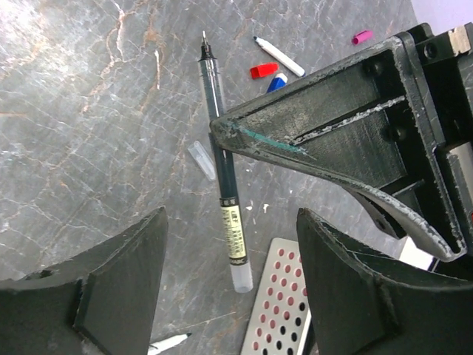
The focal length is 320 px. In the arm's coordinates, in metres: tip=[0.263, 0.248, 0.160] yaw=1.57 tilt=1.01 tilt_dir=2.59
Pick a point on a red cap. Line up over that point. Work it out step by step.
Red cap: pixel (263, 70)
Where the gripper would land: (232, 214)
Offset right in the image ≈ 0.156 m
Offset up in the image ≈ 0.118 m
Image right, in the arm's axes = (cos(yaw), sin(yaw)) = (cos(1.57), sin(1.57)) = (0.001, 1.000)
Image up, in the arm's axes = (-sin(yaw), cos(yaw)) = (-1.000, 0.001)
Move = offset right × image right + offset up × image up = 0.156 × (0.001, 1.000) + 0.118 × (-1.000, 0.001) = (-0.118, 0.156) m
New position = tip + move = (0.263, 0.248) + (-0.118, 0.156) = (0.145, 0.404) m
Distance to move = √((-0.118)² + 0.156²) = 0.196 m
Lined up already (within 0.02 m)? 0.196 ≥ 0.02, so no
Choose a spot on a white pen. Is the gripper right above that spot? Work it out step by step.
White pen: pixel (278, 56)
Where the gripper would land: (232, 214)
Offset right in the image ≈ 0.185 m
Offset up in the image ≈ 0.140 m
Image right, in the arm's axes = (cos(yaw), sin(yaw)) = (cos(1.57), sin(1.57)) = (0.001, 1.000)
Image up, in the arm's axes = (-sin(yaw), cos(yaw)) = (-1.000, 0.001)
Move = offset right × image right + offset up × image up = 0.185 × (0.001, 1.000) + 0.140 × (-1.000, 0.001) = (-0.140, 0.185) m
New position = tip + move = (0.263, 0.248) + (-0.140, 0.185) = (0.123, 0.433) m
Distance to move = √((-0.140)² + 0.185²) = 0.232 m
Lined up (within 0.02 m)? 0.232 ≥ 0.02, so no
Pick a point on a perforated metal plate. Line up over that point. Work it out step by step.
Perforated metal plate: pixel (278, 303)
Where the gripper would land: (232, 214)
Offset right in the image ≈ 0.151 m
Offset up in the image ≈ -0.130 m
Image right, in the arm's axes = (cos(yaw), sin(yaw)) = (cos(1.57), sin(1.57)) = (0.001, 1.000)
Image up, in the arm's axes = (-sin(yaw), cos(yaw)) = (-1.000, 0.001)
Move = offset right × image right + offset up × image up = 0.151 × (0.001, 1.000) + (-0.130) × (-1.000, 0.001) = (0.130, 0.151) m
New position = tip + move = (0.263, 0.248) + (0.130, 0.151) = (0.393, 0.399) m
Distance to move = √(0.130² + 0.151²) = 0.199 m
Lined up already (within 0.02 m)? 0.199 ≥ 0.02, so no
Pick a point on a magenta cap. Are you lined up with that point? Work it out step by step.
Magenta cap: pixel (362, 35)
Where the gripper would land: (232, 214)
Offset right in the image ≈ 0.362 m
Offset up in the image ≈ 0.203 m
Image right, in the arm's axes = (cos(yaw), sin(yaw)) = (cos(1.57), sin(1.57)) = (0.001, 1.000)
Image up, in the arm's axes = (-sin(yaw), cos(yaw)) = (-1.000, 0.001)
Move = offset right × image right + offset up × image up = 0.362 × (0.001, 1.000) + 0.203 × (-1.000, 0.001) = (-0.203, 0.362) m
New position = tip + move = (0.263, 0.248) + (-0.203, 0.362) = (0.060, 0.610) m
Distance to move = √((-0.203)² + 0.362²) = 0.415 m
Lined up (within 0.02 m)? 0.415 ≥ 0.02, so no
